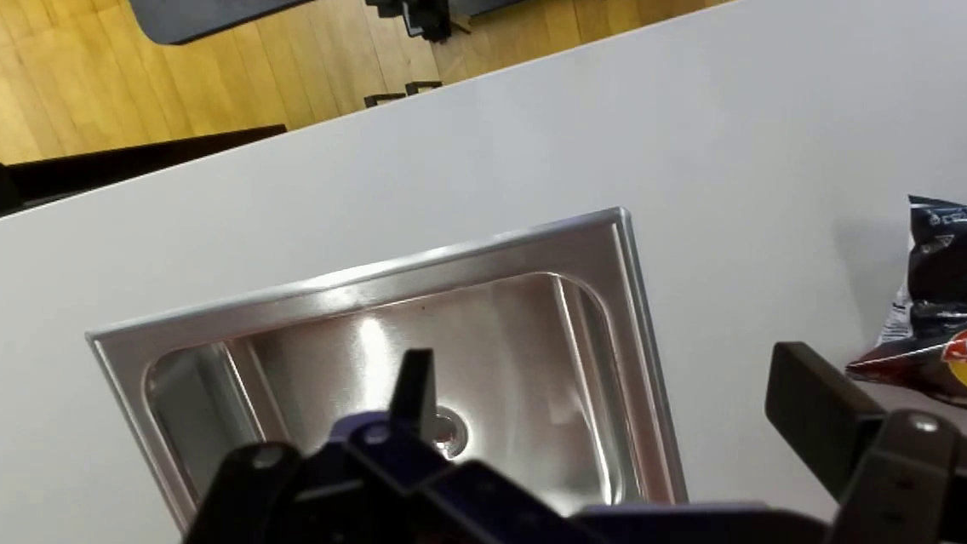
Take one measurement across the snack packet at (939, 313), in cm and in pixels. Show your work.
True span ≈ 12.7 cm
Edges: (934, 397), (946, 202)
Span in pixels = √((946 - 934)² + (397 - 202)²) = 195 px
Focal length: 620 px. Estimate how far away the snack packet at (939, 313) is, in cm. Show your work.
Depth = focal length × true span / span in pixels = 620 × 12.7 / 195 = 40.4 cm
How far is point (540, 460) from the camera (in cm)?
63.5
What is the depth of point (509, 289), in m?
0.57
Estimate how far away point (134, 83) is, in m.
1.43
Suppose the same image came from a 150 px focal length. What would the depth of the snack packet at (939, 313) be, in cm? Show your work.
Depth = focal length × true span / span in pixels = 150 × 12.7 / 195 = 9.8 cm
